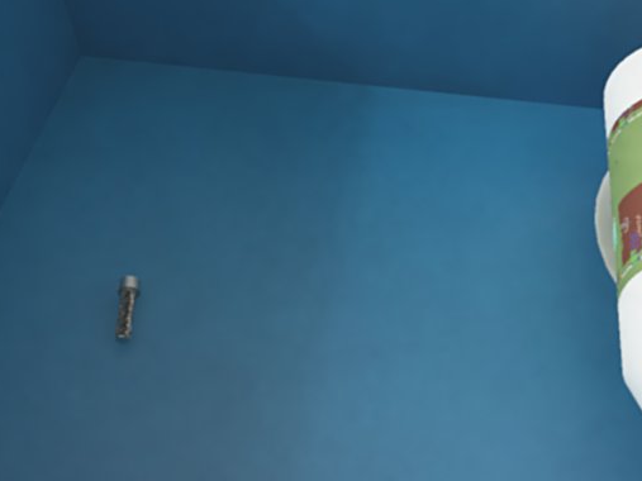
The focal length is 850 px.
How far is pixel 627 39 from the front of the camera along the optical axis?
50.8 centimetres

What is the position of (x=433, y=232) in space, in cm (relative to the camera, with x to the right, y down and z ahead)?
(6.6, -0.5, 49.7)

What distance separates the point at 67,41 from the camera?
575 millimetres

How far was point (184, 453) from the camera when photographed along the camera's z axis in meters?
0.419

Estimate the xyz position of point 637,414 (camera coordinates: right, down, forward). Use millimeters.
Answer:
(159, 87, 424)

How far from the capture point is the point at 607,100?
474 millimetres

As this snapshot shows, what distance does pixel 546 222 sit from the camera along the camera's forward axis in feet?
1.638

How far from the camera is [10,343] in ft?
1.507

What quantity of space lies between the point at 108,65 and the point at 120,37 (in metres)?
0.025

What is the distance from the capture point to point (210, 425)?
0.427 meters

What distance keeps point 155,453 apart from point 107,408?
0.121 ft

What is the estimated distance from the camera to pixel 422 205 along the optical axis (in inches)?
20.05

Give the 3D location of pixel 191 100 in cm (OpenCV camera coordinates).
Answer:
(-8.7, -9.4, 56.9)

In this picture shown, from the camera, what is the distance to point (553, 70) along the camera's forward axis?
53.6 centimetres

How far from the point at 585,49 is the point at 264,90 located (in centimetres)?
21.1
